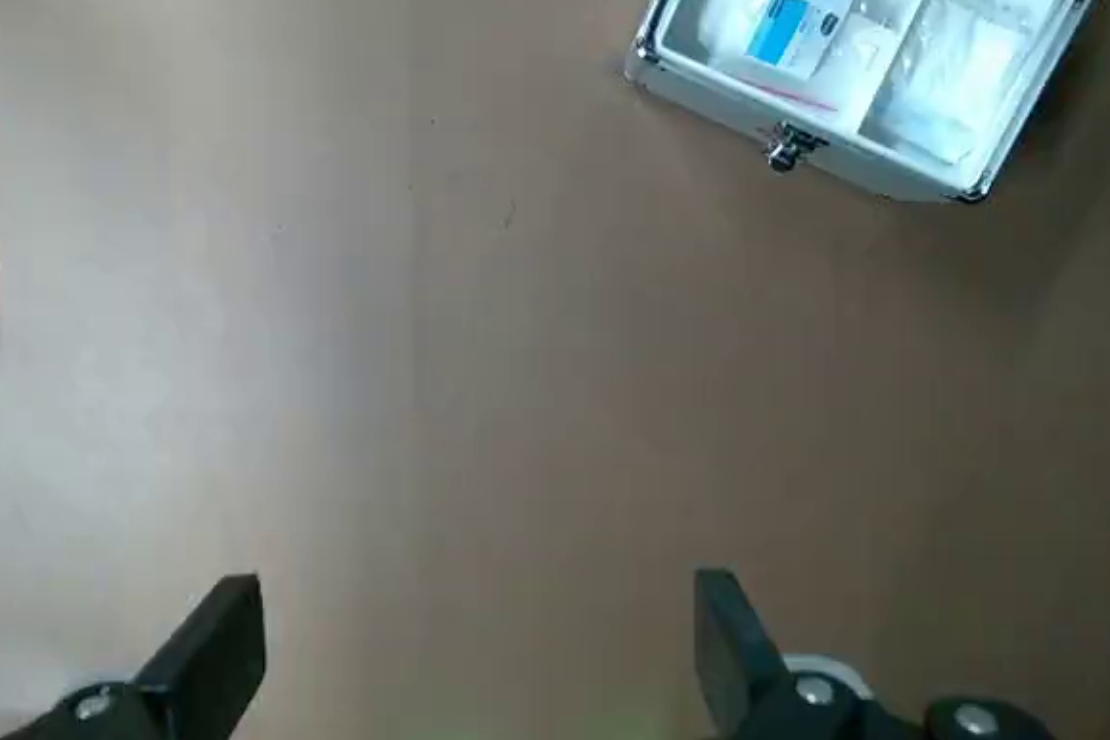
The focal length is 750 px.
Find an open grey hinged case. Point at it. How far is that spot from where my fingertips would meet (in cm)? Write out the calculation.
Where the fingertips would meet: at (485, 579), depth ≈ 15.6 cm
Open grey hinged case: at (869, 29), depth ≈ 48.5 cm
Forward = object depth − fingertip depth = 48.5 − 15.6 = 32.9 cm
Right of the fingertips ≈ 23.4 cm
Down from the fingertips ≈ -24.5 cm
Distance = √(forward² + right² + down²) = √(32.9² + 23.4² + (-24.5)²) = 47.2 cm
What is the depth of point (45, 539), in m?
0.681
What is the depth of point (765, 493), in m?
0.640
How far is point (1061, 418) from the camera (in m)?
0.617
